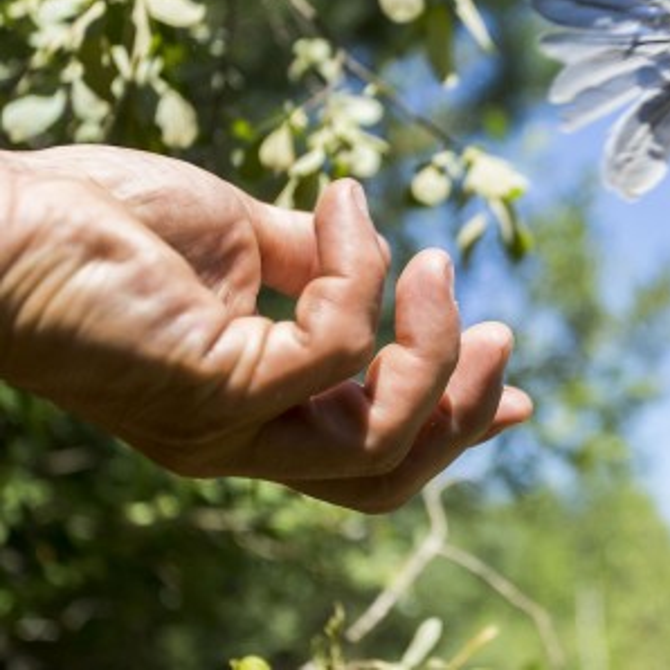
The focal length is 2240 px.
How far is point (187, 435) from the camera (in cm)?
52.4
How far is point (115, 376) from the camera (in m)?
0.509
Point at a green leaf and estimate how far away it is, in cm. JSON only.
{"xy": [441, 43], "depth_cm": 72.6}
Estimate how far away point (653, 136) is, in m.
0.700
